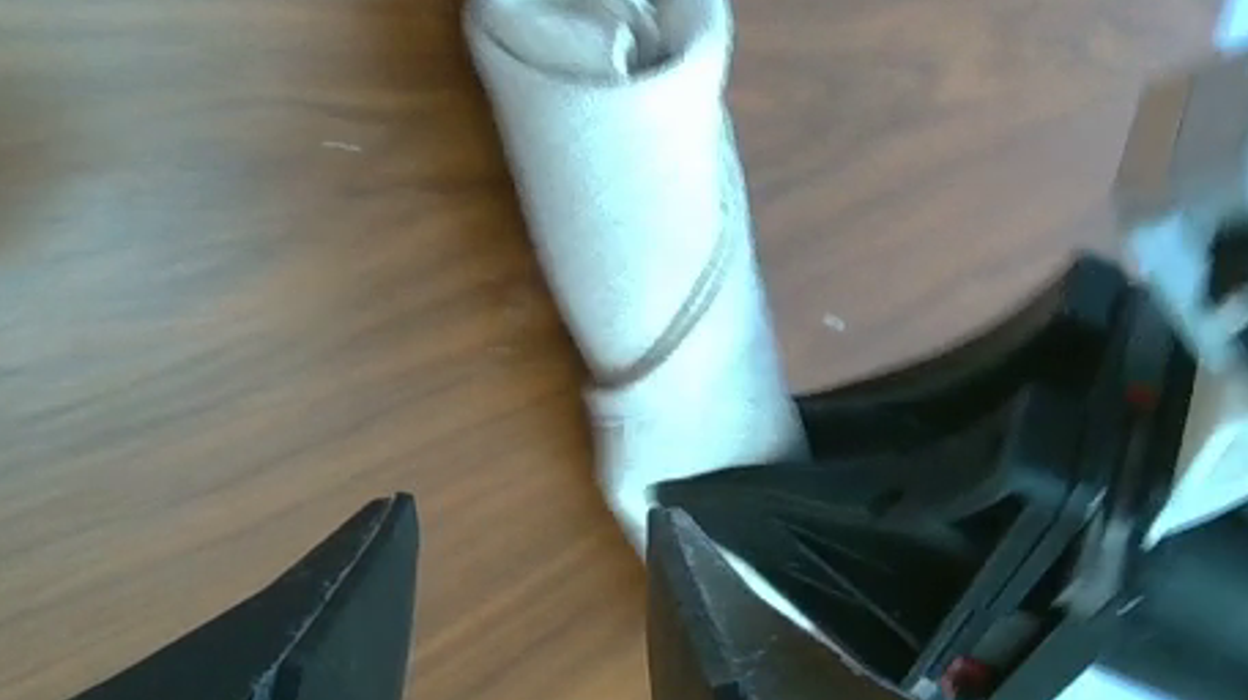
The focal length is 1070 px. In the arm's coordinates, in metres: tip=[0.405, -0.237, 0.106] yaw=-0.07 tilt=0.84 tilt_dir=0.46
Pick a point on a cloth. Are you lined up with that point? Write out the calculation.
Cloth: pixel (598, 28)
Where the gripper would land if lowered straight down: (214, 323)
Gap right in the picture: about 0.071 m
Gap up in the picture: about 0.051 m
Picture right, in the arm's axes = (cos(yaw), sin(yaw)) = (cos(-0.07), sin(-0.07)) = (0.998, -0.070)
Picture up, in the arm's axes = (-sin(yaw), cos(yaw)) = (0.070, 0.998)
Move = gap right * picture right + gap up * picture up = 0.071 * (0.998, -0.070) + 0.051 * (0.070, 0.998) = (0.074, 0.046) m
Goal = tip + move = (0.405, -0.237) + (0.074, 0.046) = (0.479, -0.191) m
Distance to move = sqrt(0.074^2 + 0.046^2) = 0.087 m
Lined up (within 0.02 m)? 0.087 >= 0.02, so no
